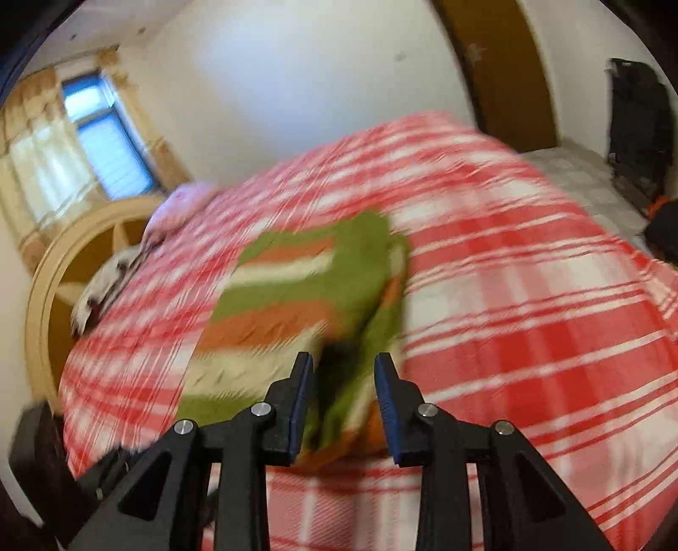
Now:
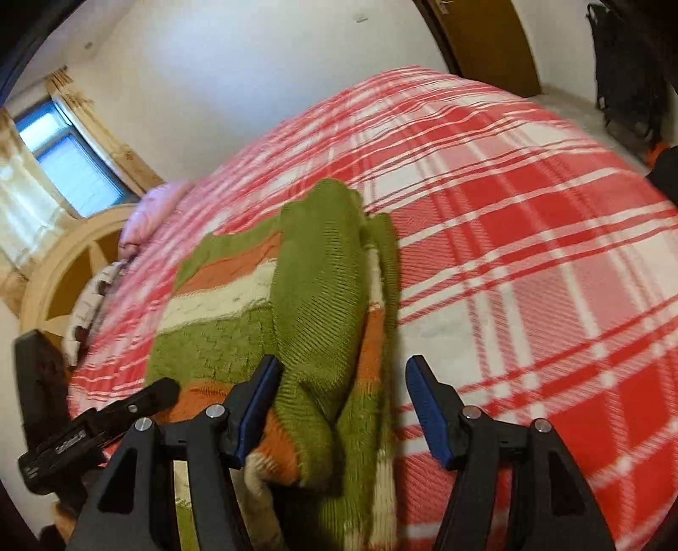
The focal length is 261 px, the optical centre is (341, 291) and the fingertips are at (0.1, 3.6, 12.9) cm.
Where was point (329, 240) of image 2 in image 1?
[371, 258]
